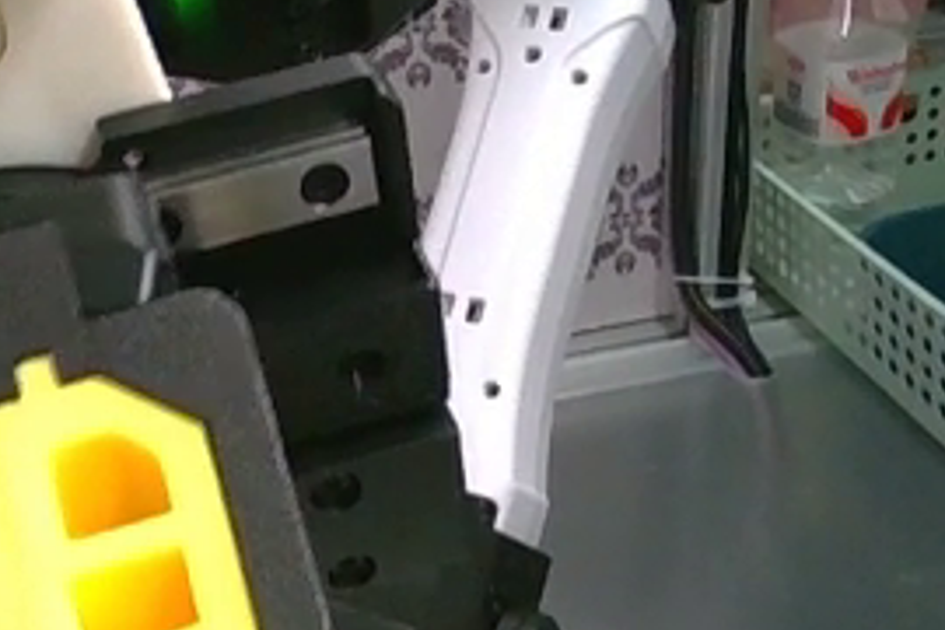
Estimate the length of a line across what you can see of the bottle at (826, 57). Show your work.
Real size ≈ 7.0 cm
Edge pixels: (775, 57), (908, 57)
Size in the image = 908 - 775 = 133 px
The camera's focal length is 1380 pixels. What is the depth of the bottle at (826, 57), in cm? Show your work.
Distance = focal length × real size / size in the image = 1380 × 7.0 / 133 = 72.6 cm
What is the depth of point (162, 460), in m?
0.120
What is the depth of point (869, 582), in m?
0.607
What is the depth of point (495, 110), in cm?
45.7
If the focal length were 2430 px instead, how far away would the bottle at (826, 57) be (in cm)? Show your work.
Distance = focal length × real size / size in the image = 2430 × 7.0 / 133 = 127.9 cm
